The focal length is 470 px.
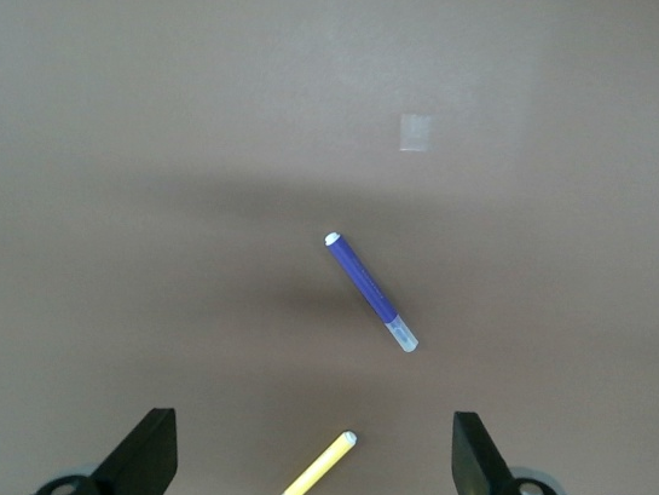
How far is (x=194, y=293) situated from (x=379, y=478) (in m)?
0.269

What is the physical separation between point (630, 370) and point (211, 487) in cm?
44.0

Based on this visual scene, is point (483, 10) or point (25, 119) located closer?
point (483, 10)

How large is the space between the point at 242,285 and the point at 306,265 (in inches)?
2.47

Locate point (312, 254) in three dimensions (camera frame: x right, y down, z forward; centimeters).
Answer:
(-1.5, 0.7, 42.7)

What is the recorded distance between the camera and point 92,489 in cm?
10.7

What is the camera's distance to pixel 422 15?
1.224 feet

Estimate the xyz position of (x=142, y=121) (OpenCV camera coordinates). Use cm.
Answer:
(-16.0, -10.8, 40.4)

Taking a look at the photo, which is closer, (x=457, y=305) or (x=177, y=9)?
(x=177, y=9)

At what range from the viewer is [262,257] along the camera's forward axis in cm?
43.0

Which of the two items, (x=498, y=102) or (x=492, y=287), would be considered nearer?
(x=498, y=102)

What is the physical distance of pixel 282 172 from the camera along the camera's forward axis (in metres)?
0.410

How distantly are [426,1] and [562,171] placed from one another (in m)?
0.184

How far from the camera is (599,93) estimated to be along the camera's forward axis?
382 mm

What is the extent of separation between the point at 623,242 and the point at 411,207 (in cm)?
19.5

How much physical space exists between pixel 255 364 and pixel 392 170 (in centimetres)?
22.6

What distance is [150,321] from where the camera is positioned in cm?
45.1

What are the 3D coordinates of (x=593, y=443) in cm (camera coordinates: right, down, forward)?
(26.8, 19.9, 46.4)

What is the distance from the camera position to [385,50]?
381 millimetres

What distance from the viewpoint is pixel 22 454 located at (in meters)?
0.495

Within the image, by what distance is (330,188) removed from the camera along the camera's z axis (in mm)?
411
